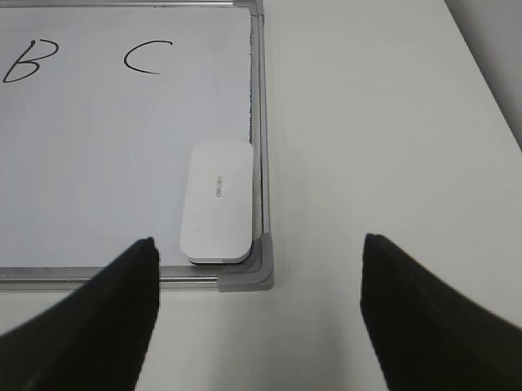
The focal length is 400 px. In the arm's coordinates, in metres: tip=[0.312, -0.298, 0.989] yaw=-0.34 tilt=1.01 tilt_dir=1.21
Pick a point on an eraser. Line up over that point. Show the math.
Eraser: pixel (218, 204)
Spot straight below the gripper: (246, 374)
Gap right in the picture ≈ -0.027 m
Gap up in the picture ≈ 0.143 m
Picture right, in the arm's axes = (cos(yaw), sin(yaw)) = (cos(-0.34), sin(-0.34)) = (0.943, -0.333)
Picture up, in the arm's axes = (-sin(yaw), cos(yaw)) = (0.333, 0.943)
Move = gap right × picture right + gap up × picture up = -0.027 × (0.943, -0.333) + 0.143 × (0.333, 0.943) = (0.022, 0.144) m
Goal = tip + move = (0.312, -0.298) + (0.022, 0.144) = (0.334, -0.154) m
Length of the move = √(0.022² + 0.144²) = 0.146 m
Lined up before the move (within 0.02 m)? 0.146 ≥ 0.02, so no
